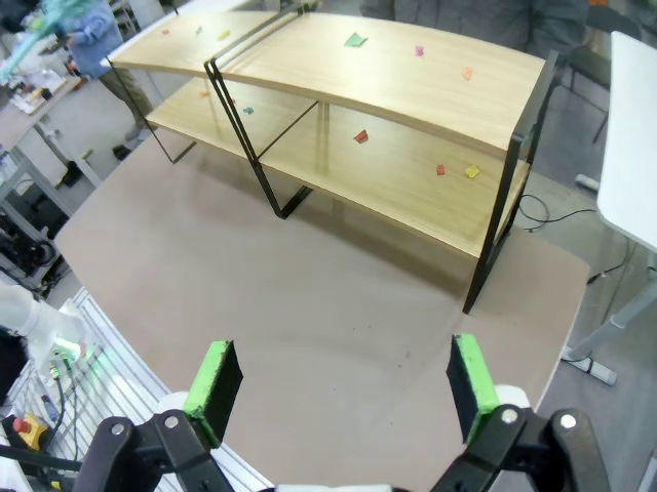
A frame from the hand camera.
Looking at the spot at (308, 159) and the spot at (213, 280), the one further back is the spot at (213, 280).
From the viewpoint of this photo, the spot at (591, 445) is 6.4 cm away.
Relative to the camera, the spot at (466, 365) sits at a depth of 10.8 cm.
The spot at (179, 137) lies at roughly 98.0 cm from the camera.
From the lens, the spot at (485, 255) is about 41.6 cm away.
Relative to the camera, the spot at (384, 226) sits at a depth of 68.5 cm.
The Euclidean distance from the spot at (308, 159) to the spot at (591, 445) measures 56.8 cm.
